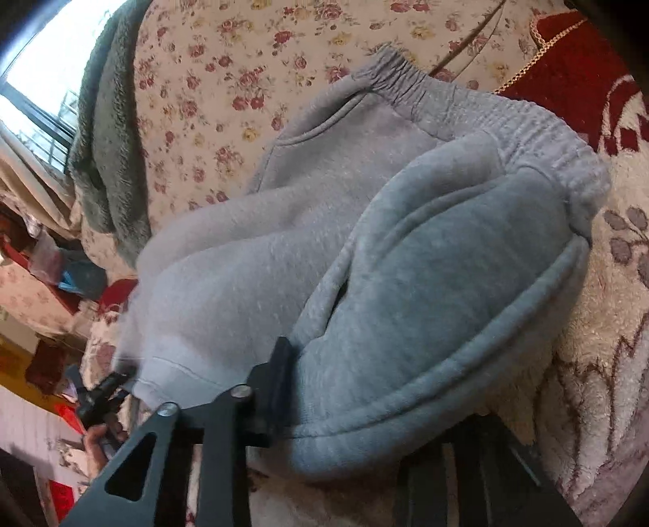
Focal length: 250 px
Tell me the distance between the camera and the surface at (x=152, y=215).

It's about 0.429 meters away.

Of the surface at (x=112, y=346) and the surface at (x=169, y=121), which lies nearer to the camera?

The surface at (x=169, y=121) is nearer the lens.

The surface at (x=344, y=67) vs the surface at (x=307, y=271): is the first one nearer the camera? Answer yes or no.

No

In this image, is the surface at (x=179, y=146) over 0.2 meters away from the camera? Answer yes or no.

Yes

